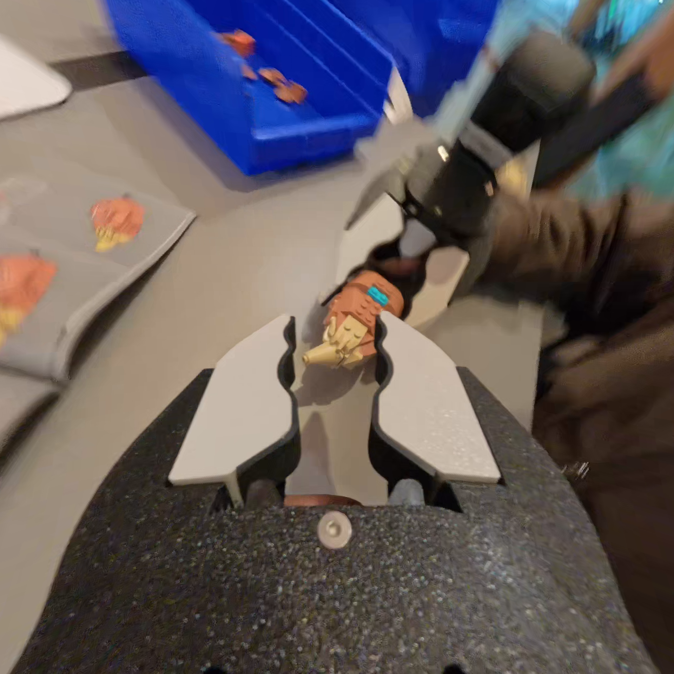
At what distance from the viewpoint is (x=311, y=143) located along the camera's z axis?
316mm

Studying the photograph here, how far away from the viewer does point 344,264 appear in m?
0.20

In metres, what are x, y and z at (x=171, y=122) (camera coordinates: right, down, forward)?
(-0.182, -0.236, 0.310)

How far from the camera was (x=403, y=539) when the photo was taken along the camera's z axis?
0.05 meters

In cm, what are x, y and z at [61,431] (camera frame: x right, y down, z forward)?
(-15.7, 5.4, 16.1)

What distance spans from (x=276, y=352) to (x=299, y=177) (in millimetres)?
311

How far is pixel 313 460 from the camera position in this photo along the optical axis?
200mm

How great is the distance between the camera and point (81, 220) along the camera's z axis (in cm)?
21.7

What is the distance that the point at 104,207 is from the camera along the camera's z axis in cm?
23.2

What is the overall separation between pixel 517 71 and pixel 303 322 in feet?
0.65

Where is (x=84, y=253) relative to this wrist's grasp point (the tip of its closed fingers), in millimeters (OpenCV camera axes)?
(-176, -49, 54)

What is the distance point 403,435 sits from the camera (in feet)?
0.23

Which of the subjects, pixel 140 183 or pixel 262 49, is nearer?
pixel 140 183

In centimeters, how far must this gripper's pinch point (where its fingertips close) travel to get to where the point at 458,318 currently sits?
22.8

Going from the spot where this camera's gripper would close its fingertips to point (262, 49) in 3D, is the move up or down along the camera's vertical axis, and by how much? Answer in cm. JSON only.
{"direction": "up", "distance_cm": 42.3}

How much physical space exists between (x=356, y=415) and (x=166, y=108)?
39.3 cm

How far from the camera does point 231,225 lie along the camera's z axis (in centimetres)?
27.3

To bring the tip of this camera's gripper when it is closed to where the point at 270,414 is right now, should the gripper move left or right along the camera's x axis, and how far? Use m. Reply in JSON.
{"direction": "left", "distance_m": 0.017}

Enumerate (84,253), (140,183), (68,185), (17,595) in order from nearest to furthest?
(17,595) → (84,253) → (68,185) → (140,183)

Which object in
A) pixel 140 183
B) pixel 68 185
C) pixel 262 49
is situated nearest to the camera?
pixel 68 185

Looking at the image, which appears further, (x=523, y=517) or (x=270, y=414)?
(x=270, y=414)

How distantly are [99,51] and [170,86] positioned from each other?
0.10 m

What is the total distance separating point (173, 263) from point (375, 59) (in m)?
0.34

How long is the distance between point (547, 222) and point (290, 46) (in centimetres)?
41.7

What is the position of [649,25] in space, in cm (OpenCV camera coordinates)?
(118.0, -117.6, 106.6)

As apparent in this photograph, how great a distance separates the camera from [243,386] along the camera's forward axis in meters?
0.09
